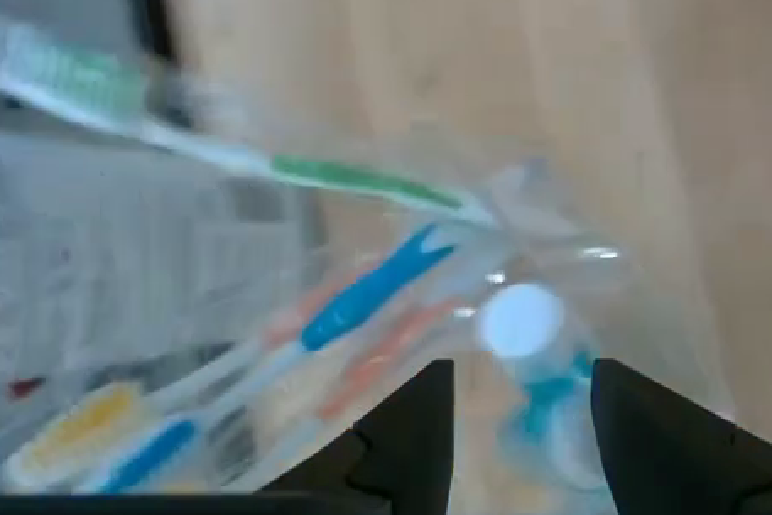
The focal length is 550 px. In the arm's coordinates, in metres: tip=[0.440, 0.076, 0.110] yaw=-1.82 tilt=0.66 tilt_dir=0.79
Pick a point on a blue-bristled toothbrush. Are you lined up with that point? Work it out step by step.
Blue-bristled toothbrush: at (144, 465)
Where the gripper would land if it went straight down: (671, 323)
Gap right in the image ≈ -0.083 m
Gap up in the image ≈ -0.024 m
Image right, in the arm's axes = (cos(yaw), sin(yaw)) = (cos(-1.82), sin(-1.82)) = (-0.247, -0.969)
Image up, in the arm's axes = (-sin(yaw), cos(yaw)) = (0.969, -0.247)
Move = gap right · image right + gap up · image up = -0.083 · (-0.247, -0.969) + (-0.024) · (0.969, -0.247) = (-0.003, 0.086) m
Goal = tip + move = (0.440, 0.076) + (-0.003, 0.086) = (0.437, 0.162) m
Distance to move = √((-0.003)² + 0.086²) = 0.086 m
Lined up (within 0.02 m)? 0.086 ≥ 0.02, so no
